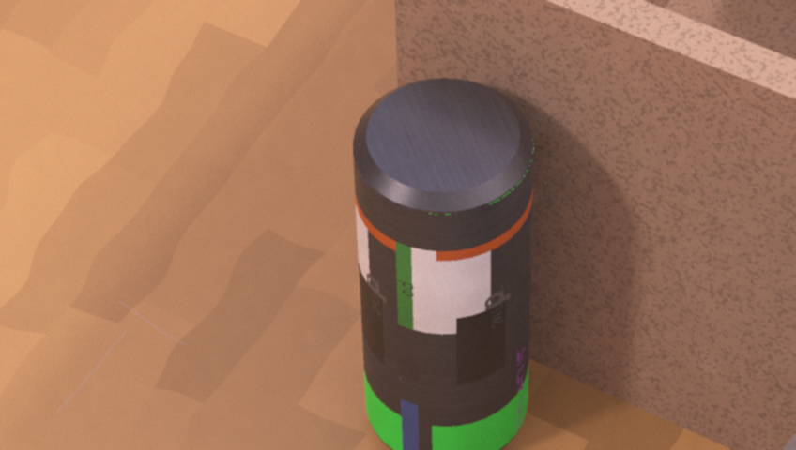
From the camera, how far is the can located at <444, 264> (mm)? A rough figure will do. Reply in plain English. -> I'd say 815 mm.
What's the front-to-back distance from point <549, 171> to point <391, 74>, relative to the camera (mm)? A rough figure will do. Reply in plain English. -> Point <391, 74> is farther by 162 mm.
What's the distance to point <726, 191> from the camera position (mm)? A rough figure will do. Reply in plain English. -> Estimated at 812 mm.
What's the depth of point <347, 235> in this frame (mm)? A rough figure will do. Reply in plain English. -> Depth: 962 mm.
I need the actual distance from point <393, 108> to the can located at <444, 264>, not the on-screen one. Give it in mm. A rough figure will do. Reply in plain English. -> I get 49 mm.
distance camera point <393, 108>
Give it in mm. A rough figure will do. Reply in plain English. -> Its depth is about 818 mm.
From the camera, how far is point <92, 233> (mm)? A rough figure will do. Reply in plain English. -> About 965 mm from the camera.
